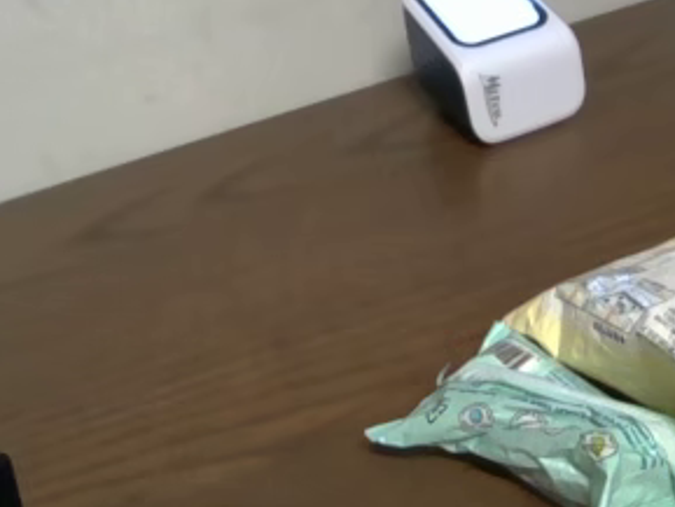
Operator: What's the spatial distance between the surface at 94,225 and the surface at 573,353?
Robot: 0.34 meters
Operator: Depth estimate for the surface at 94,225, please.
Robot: 0.51 meters
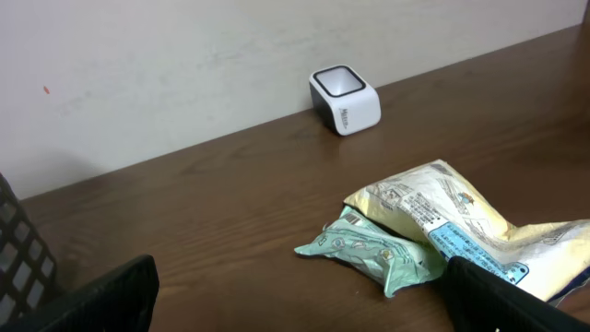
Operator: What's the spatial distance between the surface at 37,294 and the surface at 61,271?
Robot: 0.11 meters
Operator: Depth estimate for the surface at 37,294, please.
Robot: 0.26 meters
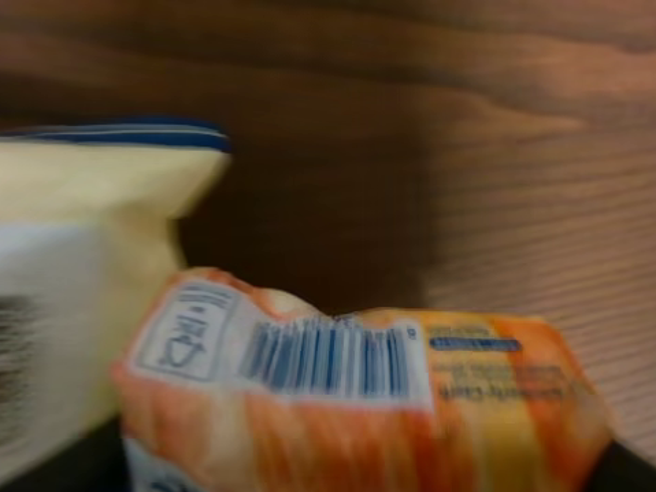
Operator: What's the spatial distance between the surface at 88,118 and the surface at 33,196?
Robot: 0.03 meters
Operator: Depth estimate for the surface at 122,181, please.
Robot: 0.08 meters
